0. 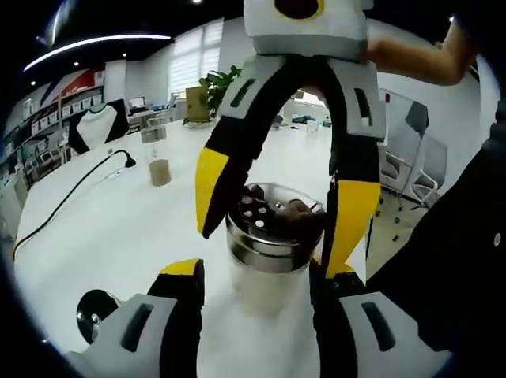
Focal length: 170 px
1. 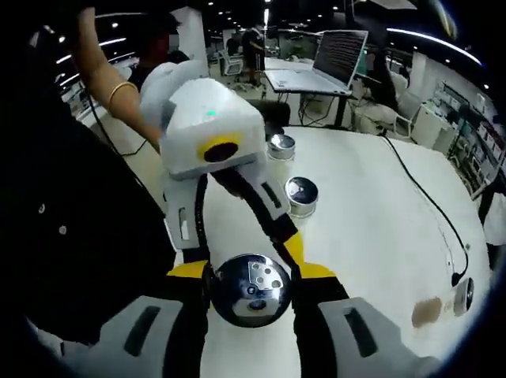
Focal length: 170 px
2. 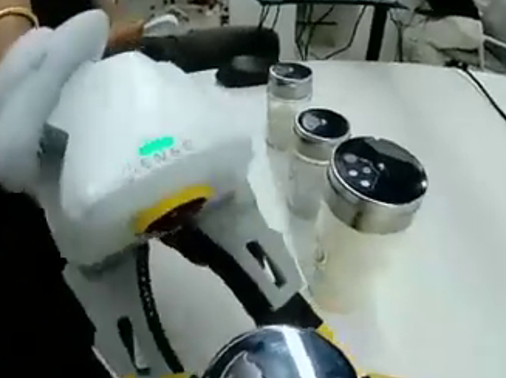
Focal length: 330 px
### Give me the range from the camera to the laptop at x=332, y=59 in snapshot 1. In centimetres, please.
Close to 43.9 centimeters.

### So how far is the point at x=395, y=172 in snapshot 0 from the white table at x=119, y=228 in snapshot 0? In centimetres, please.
Approximately 215.9 centimeters.

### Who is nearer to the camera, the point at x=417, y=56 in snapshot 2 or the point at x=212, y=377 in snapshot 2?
Going with the point at x=212, y=377 in snapshot 2.

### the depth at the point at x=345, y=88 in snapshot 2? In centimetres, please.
46.7 centimeters or so.

